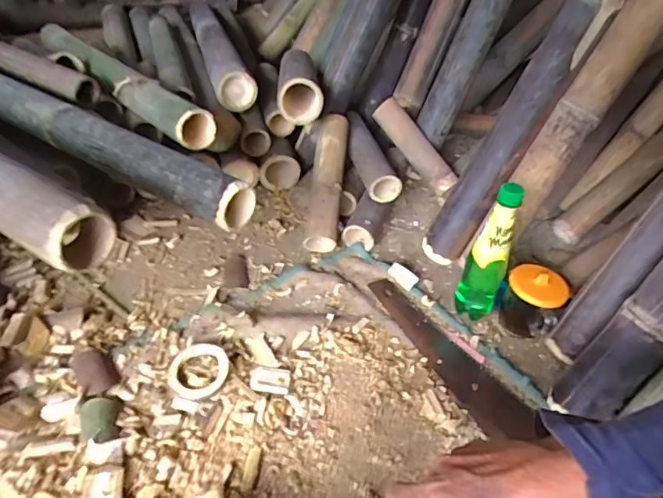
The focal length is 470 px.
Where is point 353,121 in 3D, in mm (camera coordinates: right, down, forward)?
(44, -251, 938)

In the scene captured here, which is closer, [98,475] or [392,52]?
[98,475]

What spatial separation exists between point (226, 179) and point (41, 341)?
324mm

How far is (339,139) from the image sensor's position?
2.849 ft

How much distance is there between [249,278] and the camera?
0.736 metres

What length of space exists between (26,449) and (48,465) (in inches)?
1.11

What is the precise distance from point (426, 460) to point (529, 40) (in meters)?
0.977

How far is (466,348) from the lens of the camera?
66.9 centimetres

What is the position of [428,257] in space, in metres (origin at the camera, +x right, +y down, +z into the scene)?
(0.161, 0.014, 0.793)

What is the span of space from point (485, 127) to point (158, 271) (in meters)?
0.812

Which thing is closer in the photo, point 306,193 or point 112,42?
point 306,193

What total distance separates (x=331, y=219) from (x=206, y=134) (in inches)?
9.57

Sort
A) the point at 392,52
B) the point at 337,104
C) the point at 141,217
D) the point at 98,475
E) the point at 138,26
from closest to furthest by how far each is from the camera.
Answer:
the point at 98,475, the point at 141,217, the point at 337,104, the point at 392,52, the point at 138,26

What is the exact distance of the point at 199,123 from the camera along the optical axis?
68.2 centimetres

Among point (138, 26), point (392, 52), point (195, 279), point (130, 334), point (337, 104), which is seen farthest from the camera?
point (138, 26)

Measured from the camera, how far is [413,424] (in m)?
0.575

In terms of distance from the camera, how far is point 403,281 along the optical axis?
2.465 ft

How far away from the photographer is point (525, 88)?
66.5cm

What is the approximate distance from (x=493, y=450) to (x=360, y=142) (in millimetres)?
628

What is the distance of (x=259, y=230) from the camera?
824 mm

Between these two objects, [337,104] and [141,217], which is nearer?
[141,217]

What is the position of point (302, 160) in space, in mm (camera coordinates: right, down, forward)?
(-60, -180, 973)

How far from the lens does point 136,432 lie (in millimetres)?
523
